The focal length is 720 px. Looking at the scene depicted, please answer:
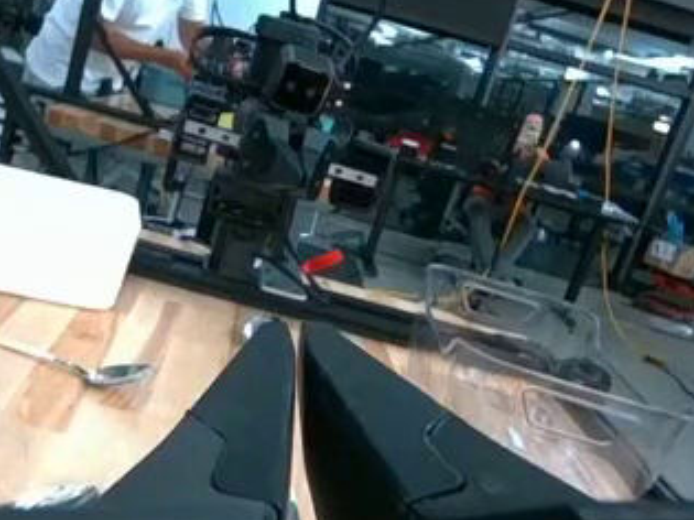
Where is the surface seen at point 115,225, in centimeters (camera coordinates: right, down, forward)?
(-19.3, -2.8, 57.7)

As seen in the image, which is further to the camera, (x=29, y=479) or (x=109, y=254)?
(x=109, y=254)

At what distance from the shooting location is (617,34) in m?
3.81

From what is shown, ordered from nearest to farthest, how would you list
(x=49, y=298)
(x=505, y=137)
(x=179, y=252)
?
(x=49, y=298) < (x=179, y=252) < (x=505, y=137)

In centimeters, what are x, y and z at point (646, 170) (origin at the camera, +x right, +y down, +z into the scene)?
(154.2, -47.2, 398.9)

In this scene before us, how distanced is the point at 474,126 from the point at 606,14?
3.111ft

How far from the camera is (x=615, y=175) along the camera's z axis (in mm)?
3962

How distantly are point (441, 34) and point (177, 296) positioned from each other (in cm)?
328.4

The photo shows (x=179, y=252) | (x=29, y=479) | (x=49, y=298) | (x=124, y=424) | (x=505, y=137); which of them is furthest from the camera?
(x=505, y=137)

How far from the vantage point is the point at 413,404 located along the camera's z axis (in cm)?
8.0

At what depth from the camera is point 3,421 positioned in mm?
381

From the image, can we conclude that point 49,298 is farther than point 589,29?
No

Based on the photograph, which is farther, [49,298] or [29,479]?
[49,298]

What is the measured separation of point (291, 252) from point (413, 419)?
0.68 metres

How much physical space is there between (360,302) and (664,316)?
3791 millimetres

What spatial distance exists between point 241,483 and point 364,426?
0.77 inches

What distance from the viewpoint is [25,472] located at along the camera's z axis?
0.35 metres

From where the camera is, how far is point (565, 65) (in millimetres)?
3795

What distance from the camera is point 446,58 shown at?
12.101ft

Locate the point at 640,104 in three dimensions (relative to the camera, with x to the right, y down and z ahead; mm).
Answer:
(1489, -807, 3919)

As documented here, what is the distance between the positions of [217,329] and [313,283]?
0.17 m

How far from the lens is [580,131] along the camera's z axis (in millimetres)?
3887

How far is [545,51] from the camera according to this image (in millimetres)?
3764
